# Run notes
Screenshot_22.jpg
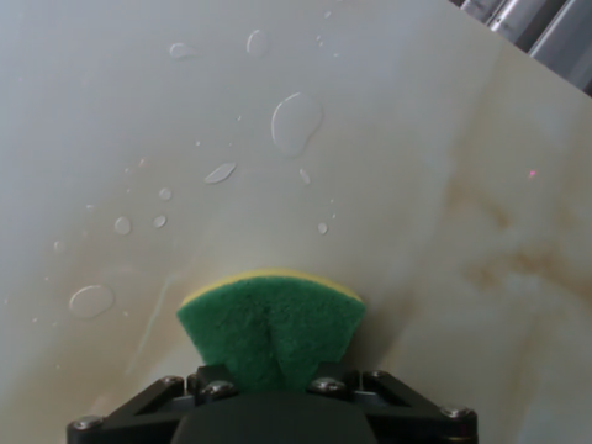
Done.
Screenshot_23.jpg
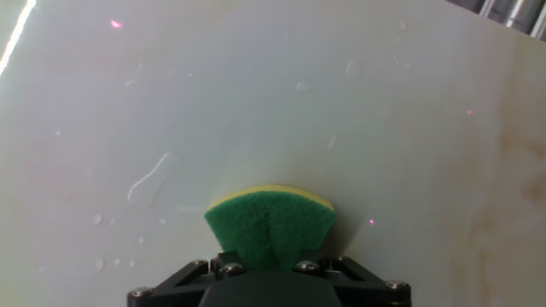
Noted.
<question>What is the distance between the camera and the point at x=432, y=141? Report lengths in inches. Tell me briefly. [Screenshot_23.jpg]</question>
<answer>10.5 inches or so.</answer>
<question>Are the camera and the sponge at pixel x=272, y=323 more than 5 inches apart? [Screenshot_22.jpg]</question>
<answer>Yes.</answer>
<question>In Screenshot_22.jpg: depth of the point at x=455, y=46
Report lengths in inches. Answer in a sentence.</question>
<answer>I'd estimate 10.4 inches.</answer>
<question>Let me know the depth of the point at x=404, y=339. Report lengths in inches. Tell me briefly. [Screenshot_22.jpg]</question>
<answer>Approximately 10.7 inches.</answer>
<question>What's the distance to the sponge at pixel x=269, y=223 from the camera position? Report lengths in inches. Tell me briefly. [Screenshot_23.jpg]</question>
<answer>Looks like 7.0 inches.</answer>
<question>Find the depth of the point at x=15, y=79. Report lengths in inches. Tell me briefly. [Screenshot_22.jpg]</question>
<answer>Approximately 9.8 inches.</answer>
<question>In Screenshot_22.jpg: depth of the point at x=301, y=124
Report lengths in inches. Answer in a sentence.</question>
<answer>It's roughly 10.2 inches from the lens.</answer>
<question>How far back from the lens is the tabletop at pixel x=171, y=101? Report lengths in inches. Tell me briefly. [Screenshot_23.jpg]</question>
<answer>Close to 10.1 inches.</answer>
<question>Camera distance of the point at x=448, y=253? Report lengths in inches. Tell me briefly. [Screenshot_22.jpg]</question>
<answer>Close to 10.6 inches.</answer>
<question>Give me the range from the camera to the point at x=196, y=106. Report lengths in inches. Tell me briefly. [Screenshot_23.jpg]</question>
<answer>Around 10.1 inches.</answer>
